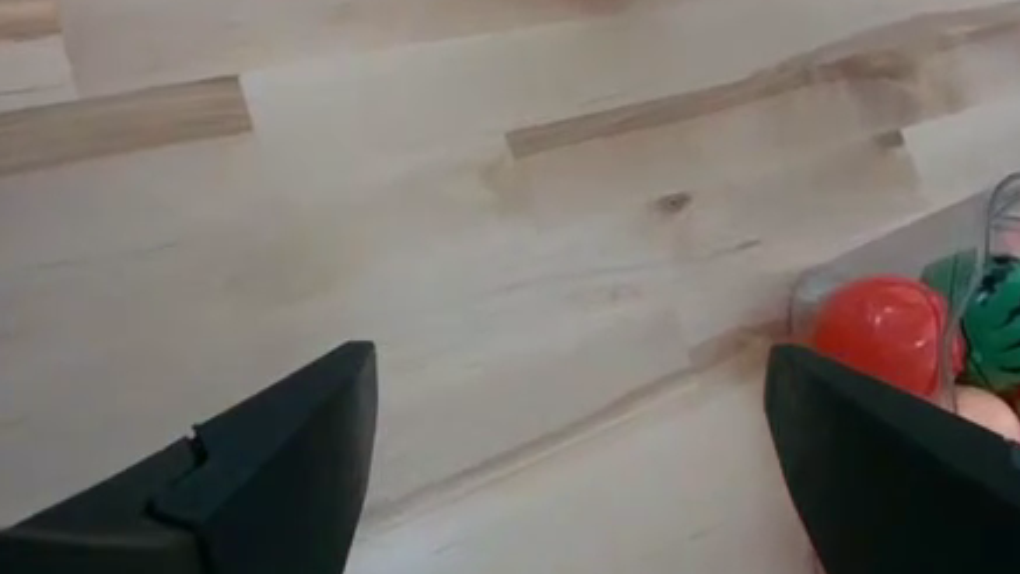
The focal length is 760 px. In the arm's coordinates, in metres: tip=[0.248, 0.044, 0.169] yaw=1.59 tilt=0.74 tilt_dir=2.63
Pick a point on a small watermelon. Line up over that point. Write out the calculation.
Small watermelon: at (1016, 320)
Going straight down, the gripper lands at: (325, 421)
Error right in the image ~ 0.269 m
Error up in the image ~ 0.043 m
Image right, in the arm's axes = (cos(yaw), sin(yaw)) = (cos(1.59), sin(1.59)) = (-0.019, 1.000)
Image up, in the arm's axes = (-sin(yaw), cos(yaw)) = (-1.000, -0.019)
Move = error right * image right + error up * image up = 0.269 * (-0.019, 1.000) + 0.043 * (-1.000, -0.019) = (-0.048, 0.268) m
Goal = tip + move = (0.248, 0.044) + (-0.048, 0.268) = (0.200, 0.312) m
Length of the move = sqrt((-0.048)**2 + 0.268**2) = 0.272 m
Lined up before moving (within 0.02 m)? 0.272 >= 0.02, so no
